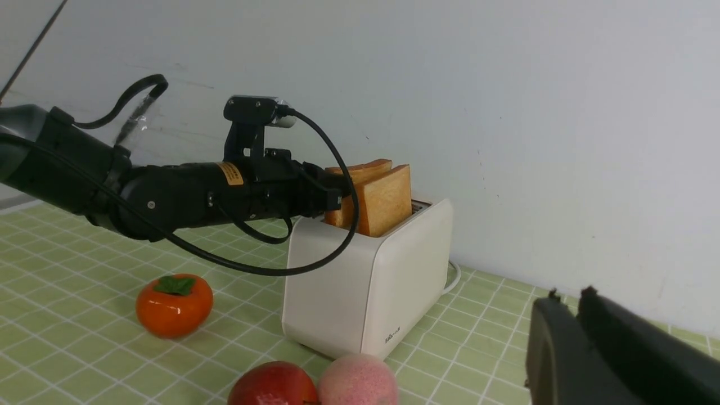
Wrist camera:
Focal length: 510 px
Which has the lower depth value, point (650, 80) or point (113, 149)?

point (113, 149)

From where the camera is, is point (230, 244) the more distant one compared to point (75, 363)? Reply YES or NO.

YES

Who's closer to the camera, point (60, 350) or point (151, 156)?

point (60, 350)

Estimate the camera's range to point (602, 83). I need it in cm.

68.2 cm

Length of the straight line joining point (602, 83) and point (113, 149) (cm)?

59.3 cm

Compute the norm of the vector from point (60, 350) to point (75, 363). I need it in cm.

3.7 cm

